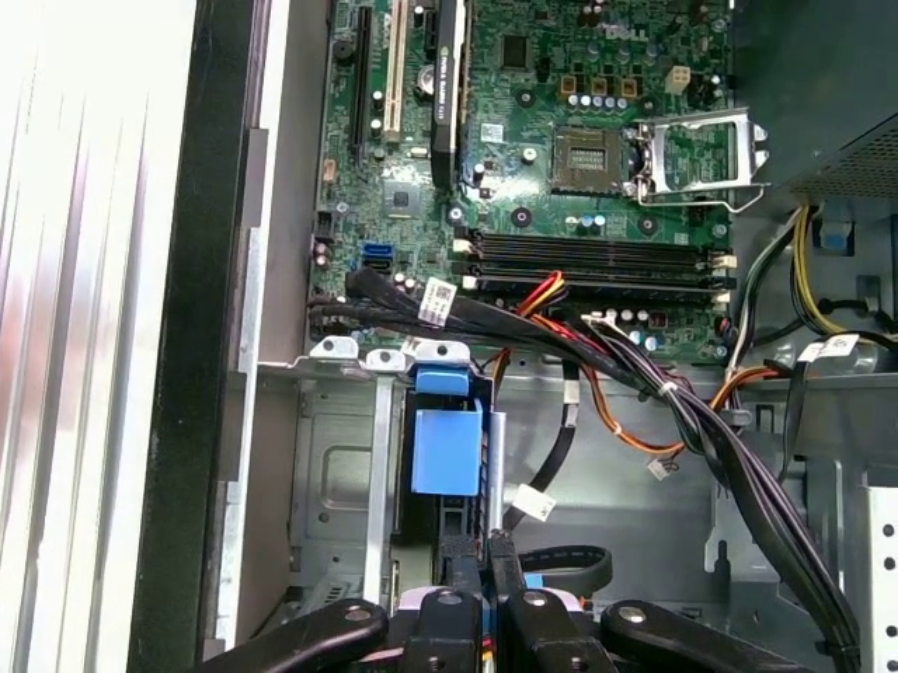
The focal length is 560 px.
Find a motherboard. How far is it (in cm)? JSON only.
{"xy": [512, 140], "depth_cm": 33.0}
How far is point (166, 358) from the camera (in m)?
0.158
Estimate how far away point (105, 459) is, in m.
0.324
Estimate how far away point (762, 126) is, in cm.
30.9
